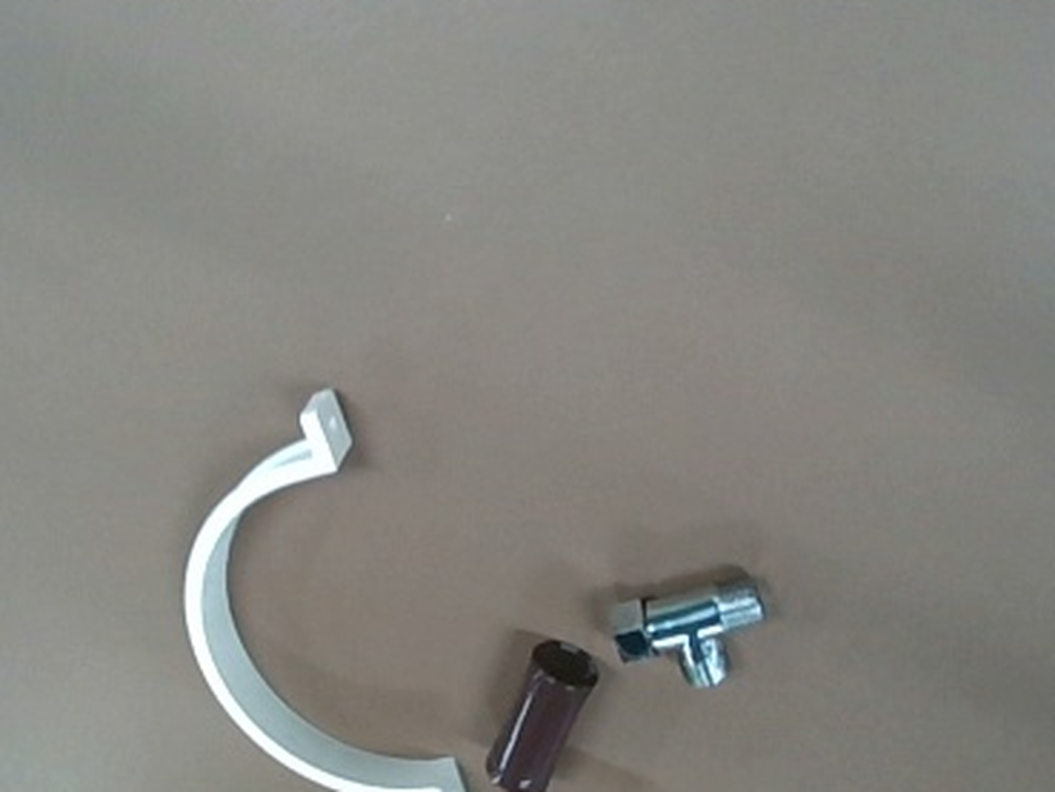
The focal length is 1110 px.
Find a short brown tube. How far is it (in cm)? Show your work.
Pixel: (561, 676)
Edges: (513, 790), (573, 647)
Span in pixels = √((573 − 513)² + (790 − 647)²) = 155 px
True span ≈ 6.5 cm
Depth = focal length × true span / span in pixels = 1110 × 6.5 / 155 = 46.5 cm
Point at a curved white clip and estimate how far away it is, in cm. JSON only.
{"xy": [275, 727], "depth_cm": 48.8}
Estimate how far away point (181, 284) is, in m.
0.43
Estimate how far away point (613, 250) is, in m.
0.40
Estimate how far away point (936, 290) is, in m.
0.38
